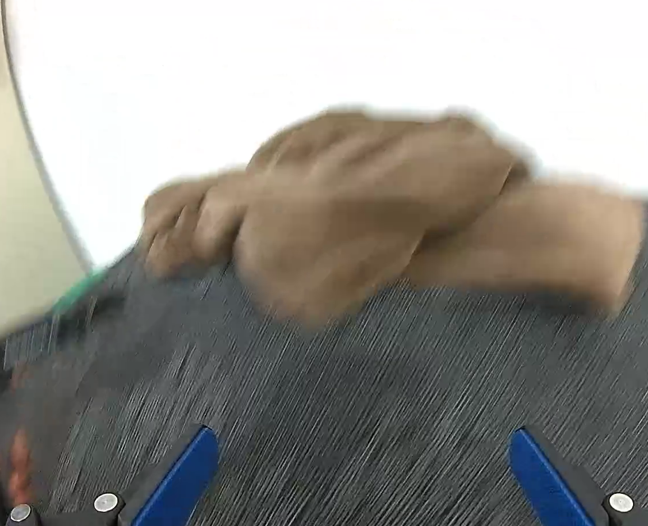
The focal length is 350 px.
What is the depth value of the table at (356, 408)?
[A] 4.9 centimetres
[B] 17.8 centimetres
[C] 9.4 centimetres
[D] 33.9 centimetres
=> B
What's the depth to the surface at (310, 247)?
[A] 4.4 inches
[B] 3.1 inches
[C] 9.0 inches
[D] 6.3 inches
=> C
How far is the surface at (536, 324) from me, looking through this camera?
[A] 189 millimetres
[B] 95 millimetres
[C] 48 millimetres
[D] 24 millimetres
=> A
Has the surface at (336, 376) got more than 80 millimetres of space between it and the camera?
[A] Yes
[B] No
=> A
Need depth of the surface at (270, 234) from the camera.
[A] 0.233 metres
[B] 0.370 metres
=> A
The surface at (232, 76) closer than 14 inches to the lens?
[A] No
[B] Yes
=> A
